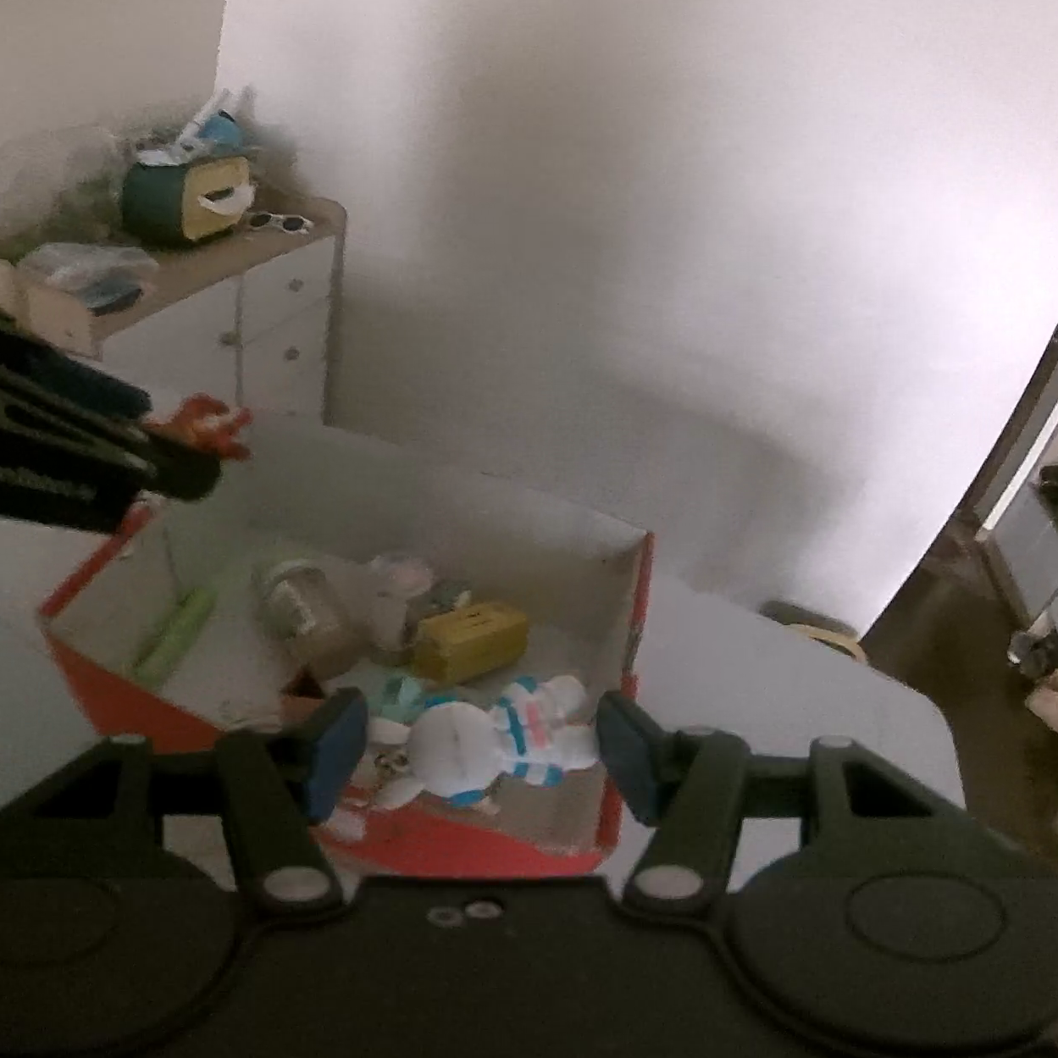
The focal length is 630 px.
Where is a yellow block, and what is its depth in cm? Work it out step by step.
Position in the image: (470, 643)
Edges: (408, 663), (528, 622)
Size in pixels = √((528 - 408)² + (663 - 622)²) = 127 px
Real size ≈ 7.7 cm
Depth = focal length · real size / size in pixels = 630 · 7.7 / 127 = 38.2 cm
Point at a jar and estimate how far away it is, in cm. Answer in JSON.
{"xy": [305, 609], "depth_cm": 35.1}
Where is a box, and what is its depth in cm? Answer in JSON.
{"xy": [623, 639], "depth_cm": 32.3}
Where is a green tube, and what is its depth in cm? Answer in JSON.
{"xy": [178, 634], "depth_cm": 35.6}
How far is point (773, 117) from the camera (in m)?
0.701
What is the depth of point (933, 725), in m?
0.423
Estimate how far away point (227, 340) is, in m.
0.844
